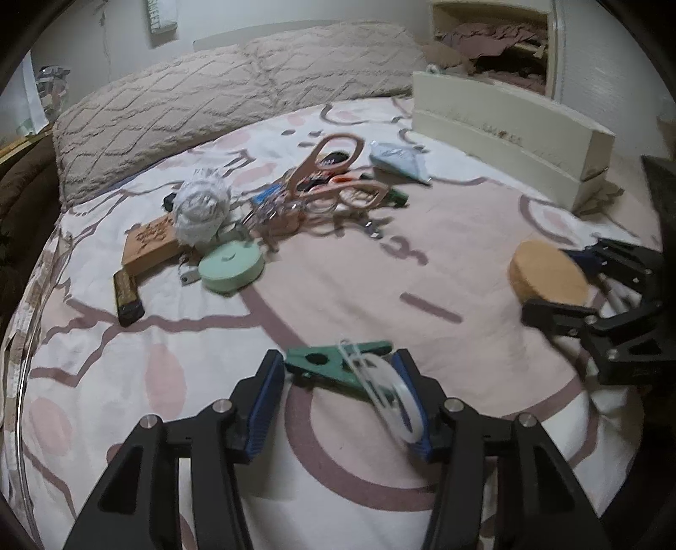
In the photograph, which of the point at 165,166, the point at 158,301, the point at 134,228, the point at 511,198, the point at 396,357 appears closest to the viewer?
the point at 396,357

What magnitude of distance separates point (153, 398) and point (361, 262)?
6.18 inches

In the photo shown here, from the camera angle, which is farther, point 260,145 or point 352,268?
point 260,145

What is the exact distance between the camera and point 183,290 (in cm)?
17.0

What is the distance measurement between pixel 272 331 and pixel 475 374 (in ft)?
0.364

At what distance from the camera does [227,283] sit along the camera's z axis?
162mm

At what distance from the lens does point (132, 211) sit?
277mm

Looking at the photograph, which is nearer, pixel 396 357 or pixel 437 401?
pixel 437 401

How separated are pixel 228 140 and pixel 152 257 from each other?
316 millimetres

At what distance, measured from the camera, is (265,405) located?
85 mm

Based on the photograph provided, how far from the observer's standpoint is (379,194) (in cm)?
19.7

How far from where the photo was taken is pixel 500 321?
130 millimetres

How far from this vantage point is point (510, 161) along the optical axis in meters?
0.248

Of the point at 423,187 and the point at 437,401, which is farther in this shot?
the point at 423,187

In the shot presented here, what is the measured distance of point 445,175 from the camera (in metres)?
0.250

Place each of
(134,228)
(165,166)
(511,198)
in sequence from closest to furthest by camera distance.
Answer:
(511,198) < (134,228) < (165,166)

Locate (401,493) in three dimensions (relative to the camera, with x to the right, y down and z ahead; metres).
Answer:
(0.026, 0.081, 0.078)

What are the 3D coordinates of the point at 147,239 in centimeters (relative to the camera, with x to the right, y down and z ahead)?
(-17.2, -4.6, 18.8)

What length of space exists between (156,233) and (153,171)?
10.63 inches

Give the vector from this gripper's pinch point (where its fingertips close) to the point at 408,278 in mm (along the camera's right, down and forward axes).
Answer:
(46, -42, 30)

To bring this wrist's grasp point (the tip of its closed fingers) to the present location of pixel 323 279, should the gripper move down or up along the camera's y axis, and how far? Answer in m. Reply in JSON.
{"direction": "up", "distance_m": 0.042}

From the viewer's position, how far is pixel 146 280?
0.181 metres

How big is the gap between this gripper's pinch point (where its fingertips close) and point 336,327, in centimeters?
1.8

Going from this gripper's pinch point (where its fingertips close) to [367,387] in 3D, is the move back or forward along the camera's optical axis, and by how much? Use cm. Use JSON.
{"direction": "back", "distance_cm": 2.5}

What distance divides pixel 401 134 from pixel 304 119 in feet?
0.620

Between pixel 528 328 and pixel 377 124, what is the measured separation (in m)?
0.429

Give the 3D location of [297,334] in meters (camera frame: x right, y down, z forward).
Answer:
(-0.021, 0.024, 0.139)
